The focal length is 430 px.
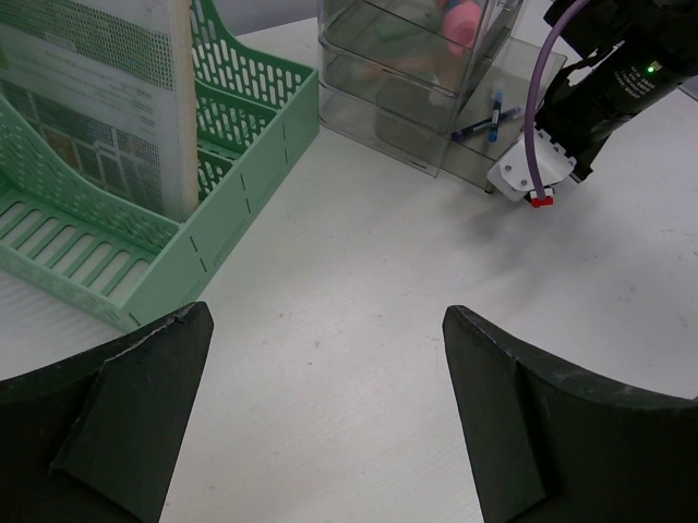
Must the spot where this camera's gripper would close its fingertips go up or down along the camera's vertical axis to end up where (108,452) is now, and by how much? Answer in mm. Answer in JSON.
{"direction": "down", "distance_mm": 22}

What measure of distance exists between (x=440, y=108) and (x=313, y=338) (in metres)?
0.263

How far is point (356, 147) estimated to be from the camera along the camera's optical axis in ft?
1.737

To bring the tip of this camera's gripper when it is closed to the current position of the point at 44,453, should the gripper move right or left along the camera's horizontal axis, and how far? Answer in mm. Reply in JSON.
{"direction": "left", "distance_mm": 43}

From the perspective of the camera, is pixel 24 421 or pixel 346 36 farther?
pixel 346 36

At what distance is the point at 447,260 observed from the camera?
448 millimetres

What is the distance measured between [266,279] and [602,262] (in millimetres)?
356

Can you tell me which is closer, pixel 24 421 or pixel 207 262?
pixel 24 421

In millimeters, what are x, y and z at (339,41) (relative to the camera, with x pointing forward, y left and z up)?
(436, 1, 229)

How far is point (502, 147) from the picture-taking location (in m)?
0.524

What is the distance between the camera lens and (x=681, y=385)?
38.8cm

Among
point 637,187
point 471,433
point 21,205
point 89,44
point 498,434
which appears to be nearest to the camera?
point 498,434

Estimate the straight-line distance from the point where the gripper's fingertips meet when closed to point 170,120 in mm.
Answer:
240

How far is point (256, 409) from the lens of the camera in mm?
364

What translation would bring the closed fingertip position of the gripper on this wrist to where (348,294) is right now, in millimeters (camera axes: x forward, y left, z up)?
(274, -13, -12)

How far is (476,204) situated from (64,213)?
1.477 feet

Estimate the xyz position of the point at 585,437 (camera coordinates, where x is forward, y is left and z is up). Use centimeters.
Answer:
(6.3, -3.6, -2.6)

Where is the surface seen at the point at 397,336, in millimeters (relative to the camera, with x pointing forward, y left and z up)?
(403, -53, -66)

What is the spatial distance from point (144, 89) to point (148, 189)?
92mm

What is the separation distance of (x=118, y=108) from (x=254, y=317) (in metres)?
0.210

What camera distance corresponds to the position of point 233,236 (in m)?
0.435

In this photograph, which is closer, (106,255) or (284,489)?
(284,489)

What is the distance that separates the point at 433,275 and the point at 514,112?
0.281 m

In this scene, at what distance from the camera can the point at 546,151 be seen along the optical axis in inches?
15.04

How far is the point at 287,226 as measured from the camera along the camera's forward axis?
46.4cm

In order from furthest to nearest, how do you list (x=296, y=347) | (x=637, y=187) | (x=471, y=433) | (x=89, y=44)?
(x=637, y=187) > (x=296, y=347) > (x=89, y=44) > (x=471, y=433)

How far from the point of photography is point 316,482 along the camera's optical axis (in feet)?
1.103
